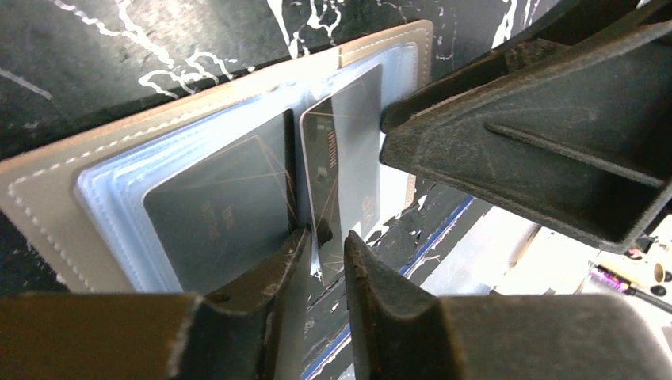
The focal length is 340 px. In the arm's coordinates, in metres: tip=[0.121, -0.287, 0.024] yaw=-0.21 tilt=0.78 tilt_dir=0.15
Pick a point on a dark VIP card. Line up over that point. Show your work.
Dark VIP card: pixel (223, 207)
Spot straight below the gripper: (318, 229)
Offset right in the picture ≈ -0.038 m
Offset up in the picture ≈ 0.031 m
Picture right, in the arm's axes = (cos(yaw), sin(yaw)) = (cos(-0.21), sin(-0.21)) = (0.978, -0.208)
Picture up, in the arm's axes = (-sin(yaw), cos(yaw)) = (0.208, 0.978)
Move = offset right · picture right + offset up · picture up = -0.038 · (0.978, -0.208) + 0.031 · (0.208, 0.978) = (-0.031, 0.038) m
Goal = tip + move = (0.121, -0.287) + (-0.031, 0.038) = (0.090, -0.249) m
Distance to move = √((-0.031)² + 0.038²) = 0.049 m
Lined up before moving (within 0.02 m)? 0.049 ≥ 0.02, so no
